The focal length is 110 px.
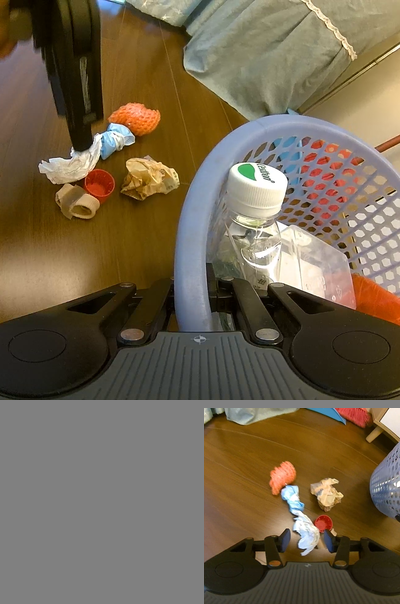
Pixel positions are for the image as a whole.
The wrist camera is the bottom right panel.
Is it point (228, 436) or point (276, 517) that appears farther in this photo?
point (228, 436)

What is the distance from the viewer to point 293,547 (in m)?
0.220

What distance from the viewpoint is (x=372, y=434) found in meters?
0.344

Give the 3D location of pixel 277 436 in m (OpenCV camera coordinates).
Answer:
(-0.085, -0.232, 0.318)

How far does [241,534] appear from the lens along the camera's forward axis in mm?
212

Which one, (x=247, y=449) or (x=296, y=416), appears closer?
(x=247, y=449)

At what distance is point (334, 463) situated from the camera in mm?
309

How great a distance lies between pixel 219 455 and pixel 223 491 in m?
0.156

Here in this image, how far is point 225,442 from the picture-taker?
0.290m

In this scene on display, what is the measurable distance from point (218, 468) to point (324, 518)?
330 millimetres

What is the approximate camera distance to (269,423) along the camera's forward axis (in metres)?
0.342

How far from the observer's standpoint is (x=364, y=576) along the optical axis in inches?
1.81

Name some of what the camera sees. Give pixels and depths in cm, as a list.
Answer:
- white crumpled paper (307, 536): 20.9 cm
- floor (235, 483): 24.7 cm

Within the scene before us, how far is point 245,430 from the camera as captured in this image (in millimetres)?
316

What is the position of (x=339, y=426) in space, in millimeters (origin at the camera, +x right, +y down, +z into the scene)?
(163, -366, 397)

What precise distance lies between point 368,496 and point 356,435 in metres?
0.315

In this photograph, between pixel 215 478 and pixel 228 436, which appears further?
pixel 228 436

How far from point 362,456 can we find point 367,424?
26.1 cm
